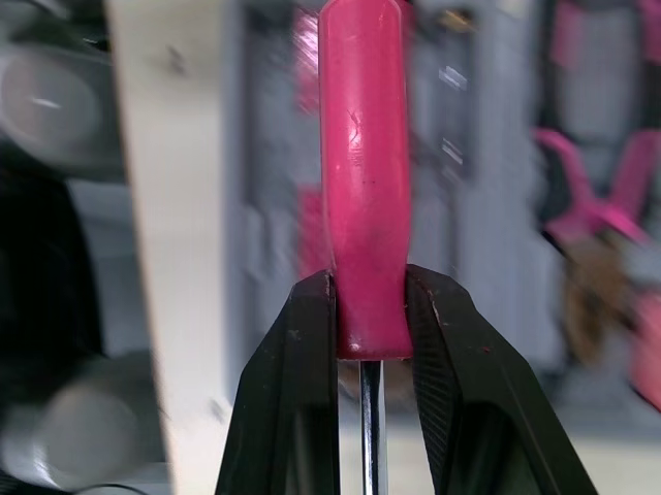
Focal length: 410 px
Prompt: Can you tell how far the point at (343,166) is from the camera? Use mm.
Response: Roughly 92 mm

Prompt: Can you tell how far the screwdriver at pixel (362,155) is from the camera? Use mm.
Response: Roughly 90 mm

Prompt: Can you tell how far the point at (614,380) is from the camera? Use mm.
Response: Roughly 163 mm

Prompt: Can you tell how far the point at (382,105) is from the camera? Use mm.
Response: Roughly 92 mm

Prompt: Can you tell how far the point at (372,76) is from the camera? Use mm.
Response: Roughly 92 mm

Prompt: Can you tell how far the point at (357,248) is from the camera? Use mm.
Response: Roughly 89 mm

